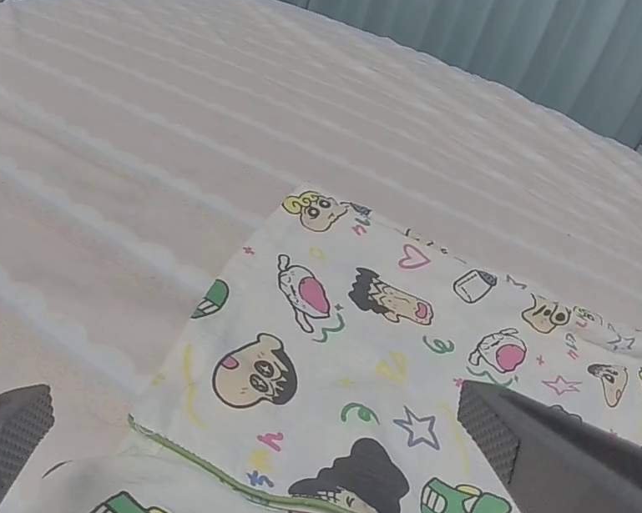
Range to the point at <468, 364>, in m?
0.277
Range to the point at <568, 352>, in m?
0.318
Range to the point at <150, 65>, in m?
0.476
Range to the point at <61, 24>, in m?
0.503
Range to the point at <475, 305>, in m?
0.324
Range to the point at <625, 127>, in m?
1.431
